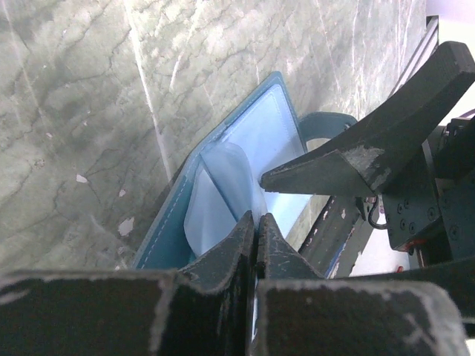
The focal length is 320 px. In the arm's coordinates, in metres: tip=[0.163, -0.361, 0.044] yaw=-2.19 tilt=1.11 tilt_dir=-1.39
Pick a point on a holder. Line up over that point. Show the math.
Holder: at (171, 241)
Spot straight below the gripper: (259, 217)
Error right in the picture ≈ -0.023 m
Error up in the picture ≈ -0.013 m
Picture right, in the arm's axes = (cos(yaw), sin(yaw)) = (cos(-2.19), sin(-2.19)) = (-0.580, -0.814)
Picture up, in the arm's axes = (-sin(yaw), cos(yaw)) = (0.814, -0.580)
Move = error right × picture right + error up × picture up = -0.023 × (-0.580, -0.814) + (-0.013) × (0.814, -0.580) = (0.003, 0.026) m
Target = tip + move = (0.163, -0.361) + (0.003, 0.026) = (0.166, -0.335) m
Distance to move = √(0.003² + 0.026²) = 0.026 m
Already lined up (within 0.02 m)? 0.026 ≥ 0.02, so no
